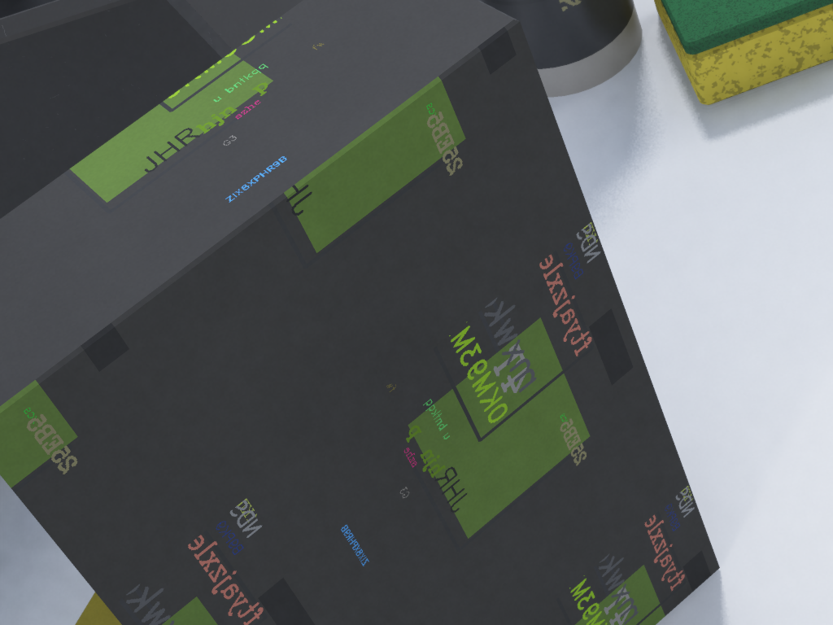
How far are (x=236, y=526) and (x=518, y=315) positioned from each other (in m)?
0.084

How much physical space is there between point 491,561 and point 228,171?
13.7cm

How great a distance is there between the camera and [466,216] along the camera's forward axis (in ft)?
1.252

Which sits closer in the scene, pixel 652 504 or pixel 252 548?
pixel 252 548

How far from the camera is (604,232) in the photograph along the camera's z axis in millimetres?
621

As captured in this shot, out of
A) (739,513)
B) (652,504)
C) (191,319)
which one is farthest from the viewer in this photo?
(739,513)

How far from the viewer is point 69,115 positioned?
528 mm

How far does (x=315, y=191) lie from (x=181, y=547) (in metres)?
0.087

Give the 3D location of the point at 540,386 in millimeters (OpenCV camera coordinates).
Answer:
(31, 19, 422)

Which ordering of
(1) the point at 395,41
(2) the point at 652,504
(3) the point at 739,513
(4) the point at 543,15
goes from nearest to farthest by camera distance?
1. (1) the point at 395,41
2. (2) the point at 652,504
3. (3) the point at 739,513
4. (4) the point at 543,15

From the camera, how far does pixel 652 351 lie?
573 mm

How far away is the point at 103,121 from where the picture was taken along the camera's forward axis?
0.536m

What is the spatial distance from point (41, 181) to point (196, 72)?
0.085m

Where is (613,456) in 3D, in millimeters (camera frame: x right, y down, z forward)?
(52, 38, 451)

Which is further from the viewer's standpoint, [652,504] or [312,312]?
[652,504]

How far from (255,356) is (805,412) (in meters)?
0.232

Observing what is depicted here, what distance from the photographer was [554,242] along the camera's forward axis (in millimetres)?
401

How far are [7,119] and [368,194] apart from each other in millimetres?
201

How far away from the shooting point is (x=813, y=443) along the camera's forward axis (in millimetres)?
524

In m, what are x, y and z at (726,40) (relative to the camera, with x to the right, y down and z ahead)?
(0.115, -0.101, 0.628)

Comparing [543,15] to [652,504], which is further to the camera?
[543,15]

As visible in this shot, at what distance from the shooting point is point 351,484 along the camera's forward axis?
0.398 metres

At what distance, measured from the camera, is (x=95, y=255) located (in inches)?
14.06
